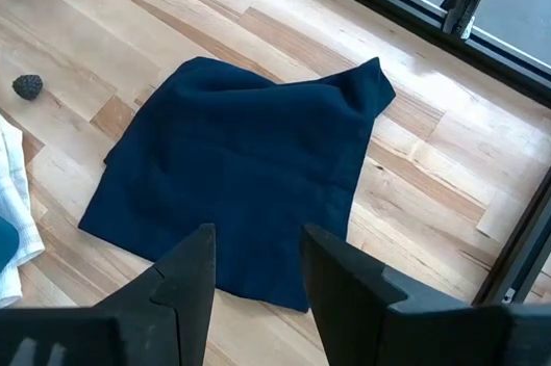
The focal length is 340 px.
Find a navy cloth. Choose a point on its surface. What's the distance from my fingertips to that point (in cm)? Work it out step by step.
Where the fingertips would meet: at (262, 237), depth ≈ 10.9 cm
Navy cloth: at (244, 179), depth ≈ 30.6 cm
Forward = object depth - fingertip depth = 30.6 - 10.9 = 19.7 cm
Right of the fingertips ≈ 0.2 cm
Down from the fingertips ≈ -1.9 cm
Total distance = sqrt(forward^2 + right^2 + down^2) = sqrt(19.7^2 + 0.2^2 + (-1.9)^2) = 19.8 cm
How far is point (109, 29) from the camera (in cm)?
36.6
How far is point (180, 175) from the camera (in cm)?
31.0
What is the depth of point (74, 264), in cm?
30.5
